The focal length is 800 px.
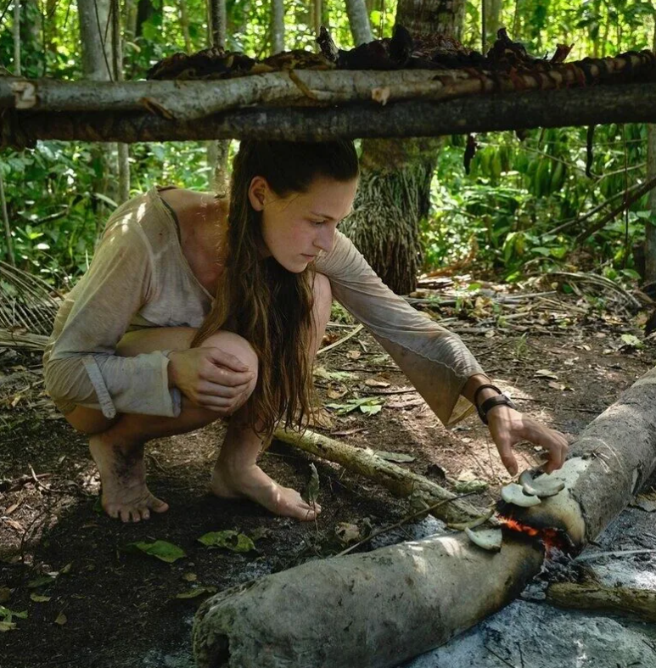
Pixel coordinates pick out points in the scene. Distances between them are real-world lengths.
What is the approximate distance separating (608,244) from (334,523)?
3.94 meters

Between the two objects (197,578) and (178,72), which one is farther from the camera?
(197,578)

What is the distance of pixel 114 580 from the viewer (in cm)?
206

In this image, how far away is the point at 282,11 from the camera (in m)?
4.17

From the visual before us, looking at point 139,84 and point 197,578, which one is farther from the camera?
point 197,578

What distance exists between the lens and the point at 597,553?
219cm

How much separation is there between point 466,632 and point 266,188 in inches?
45.8

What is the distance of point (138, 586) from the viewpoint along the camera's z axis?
6.67ft

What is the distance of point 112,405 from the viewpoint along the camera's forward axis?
2.07 metres

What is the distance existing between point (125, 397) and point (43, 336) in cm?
173

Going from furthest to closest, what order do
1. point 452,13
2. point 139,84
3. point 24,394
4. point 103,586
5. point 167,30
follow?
point 167,30
point 452,13
point 24,394
point 103,586
point 139,84

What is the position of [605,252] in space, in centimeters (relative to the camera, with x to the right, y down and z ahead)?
(194, -57, 561)

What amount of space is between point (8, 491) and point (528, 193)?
4671mm

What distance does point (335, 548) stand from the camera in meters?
2.15

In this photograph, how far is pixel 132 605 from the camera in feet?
6.40

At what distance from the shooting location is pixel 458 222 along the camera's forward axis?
6.23 metres

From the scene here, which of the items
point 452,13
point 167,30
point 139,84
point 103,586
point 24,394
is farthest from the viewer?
point 167,30

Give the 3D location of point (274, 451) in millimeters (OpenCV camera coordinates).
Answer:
(-189, 417, 2836)

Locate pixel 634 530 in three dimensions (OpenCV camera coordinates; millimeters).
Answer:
(899, 575, 2354)

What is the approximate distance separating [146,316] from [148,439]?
357 mm

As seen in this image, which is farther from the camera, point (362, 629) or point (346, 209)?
point (346, 209)

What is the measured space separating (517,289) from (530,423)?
3217 millimetres

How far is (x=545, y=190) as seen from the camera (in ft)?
19.3
